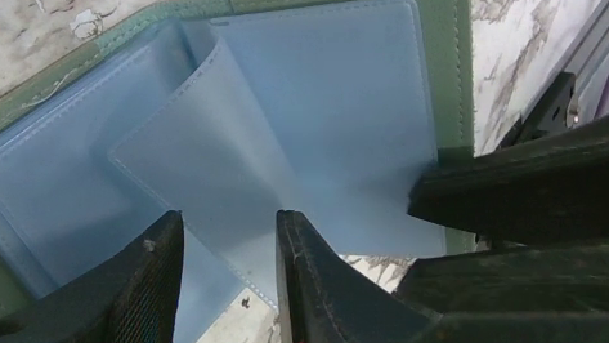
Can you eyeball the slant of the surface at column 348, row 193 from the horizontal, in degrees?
61°.

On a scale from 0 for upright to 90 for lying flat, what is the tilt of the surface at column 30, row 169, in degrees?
85°.

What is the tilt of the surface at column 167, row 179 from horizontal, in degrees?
24°.

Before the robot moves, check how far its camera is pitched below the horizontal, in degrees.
36°.

